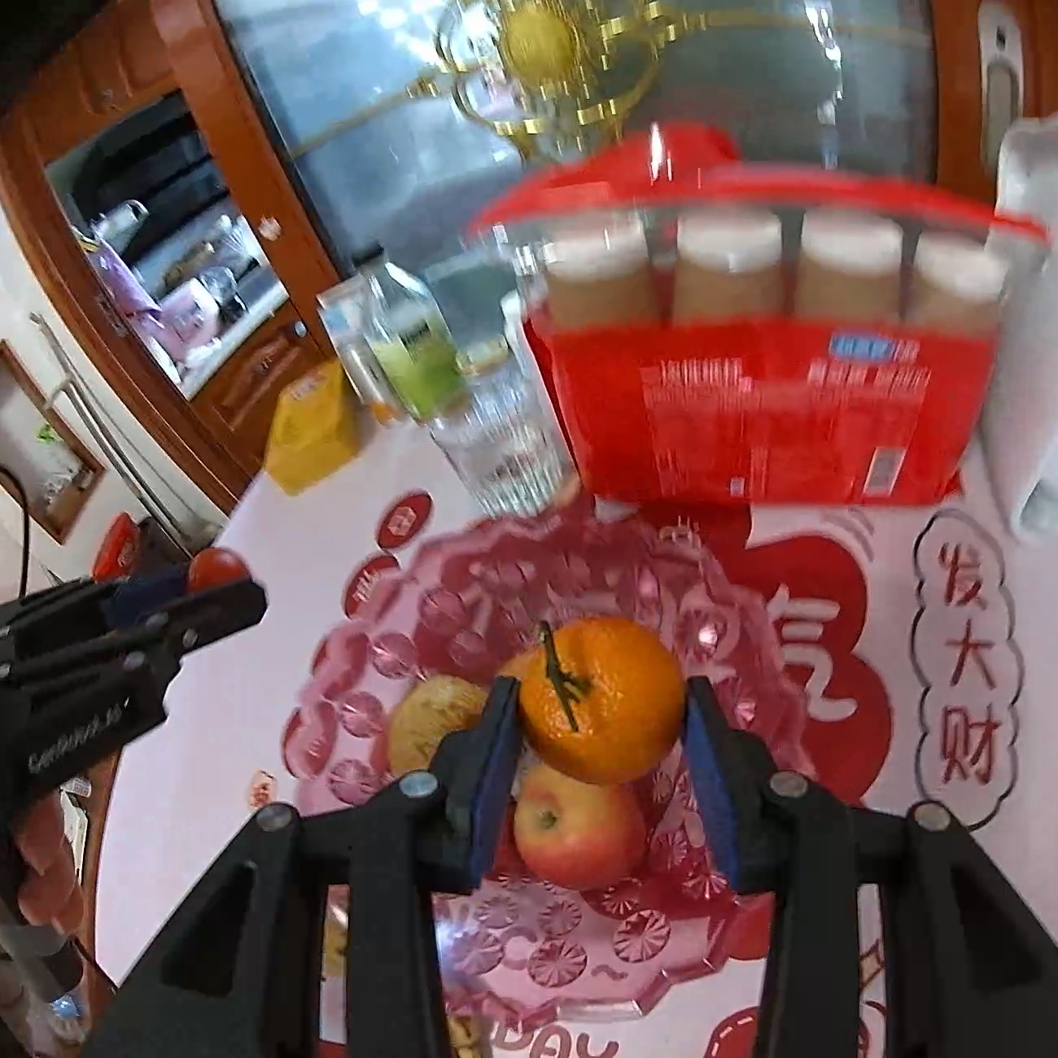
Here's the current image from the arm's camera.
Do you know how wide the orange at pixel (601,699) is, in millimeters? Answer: 38 mm
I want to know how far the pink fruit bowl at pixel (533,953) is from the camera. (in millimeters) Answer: 176 mm
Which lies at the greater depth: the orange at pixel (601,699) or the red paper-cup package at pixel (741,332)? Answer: The red paper-cup package
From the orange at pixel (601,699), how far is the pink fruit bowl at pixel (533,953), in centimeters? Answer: 17 cm
